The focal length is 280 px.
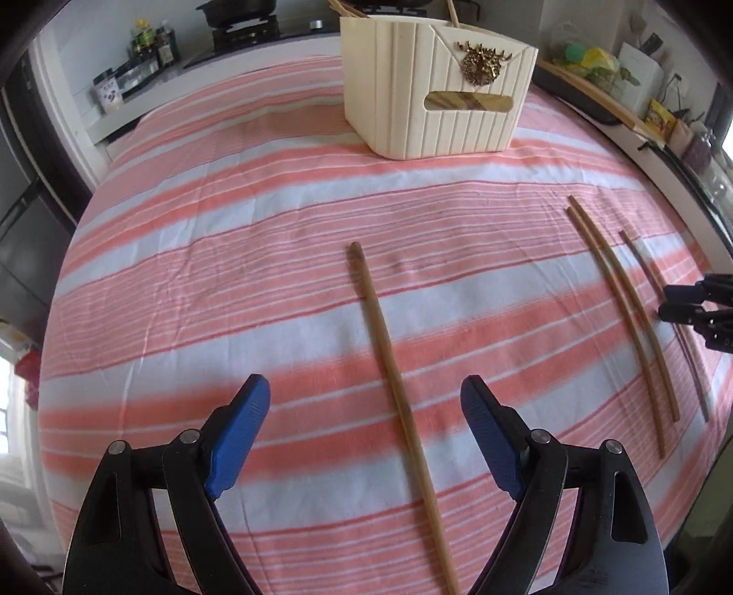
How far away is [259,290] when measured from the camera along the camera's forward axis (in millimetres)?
157

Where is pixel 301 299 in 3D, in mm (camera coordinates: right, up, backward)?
(-35, 2, -155)

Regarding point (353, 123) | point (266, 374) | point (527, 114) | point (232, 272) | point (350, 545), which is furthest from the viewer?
point (527, 114)

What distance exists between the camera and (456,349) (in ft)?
0.47

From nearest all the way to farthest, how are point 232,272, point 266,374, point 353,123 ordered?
point 266,374
point 232,272
point 353,123

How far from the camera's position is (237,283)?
0.16 m

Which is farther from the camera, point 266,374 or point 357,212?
point 357,212

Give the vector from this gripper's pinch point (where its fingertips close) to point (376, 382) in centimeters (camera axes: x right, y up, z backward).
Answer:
(0.6, -0.4, -0.3)

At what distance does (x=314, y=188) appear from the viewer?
7.85 inches

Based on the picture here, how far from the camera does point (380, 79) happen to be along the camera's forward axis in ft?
0.54

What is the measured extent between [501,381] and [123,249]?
0.978 feet

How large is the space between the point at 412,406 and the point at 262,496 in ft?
0.28

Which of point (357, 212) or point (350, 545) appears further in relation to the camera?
point (357, 212)

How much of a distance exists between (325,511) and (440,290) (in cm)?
13.2

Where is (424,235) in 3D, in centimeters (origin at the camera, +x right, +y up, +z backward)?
(3.9, 4.3, -17.7)

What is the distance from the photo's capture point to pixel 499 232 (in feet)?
0.59

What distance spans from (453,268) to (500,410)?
10.0 centimetres

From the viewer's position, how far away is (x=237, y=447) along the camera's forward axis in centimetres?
7.7

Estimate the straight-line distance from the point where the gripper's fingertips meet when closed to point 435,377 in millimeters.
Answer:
36

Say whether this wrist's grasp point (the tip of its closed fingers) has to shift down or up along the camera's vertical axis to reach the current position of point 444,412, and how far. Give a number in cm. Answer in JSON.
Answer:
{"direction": "down", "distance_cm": 1.8}

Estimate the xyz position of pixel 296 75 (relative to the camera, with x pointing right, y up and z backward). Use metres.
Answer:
(-0.117, 0.395, -0.362)

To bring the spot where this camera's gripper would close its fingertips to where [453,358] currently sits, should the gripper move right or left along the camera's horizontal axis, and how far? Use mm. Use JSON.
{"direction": "right", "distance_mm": 46}

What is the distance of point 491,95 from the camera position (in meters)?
0.17

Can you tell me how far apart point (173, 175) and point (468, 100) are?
0.942ft

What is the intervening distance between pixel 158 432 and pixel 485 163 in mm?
324

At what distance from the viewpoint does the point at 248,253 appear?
170 millimetres

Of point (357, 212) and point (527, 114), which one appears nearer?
point (357, 212)
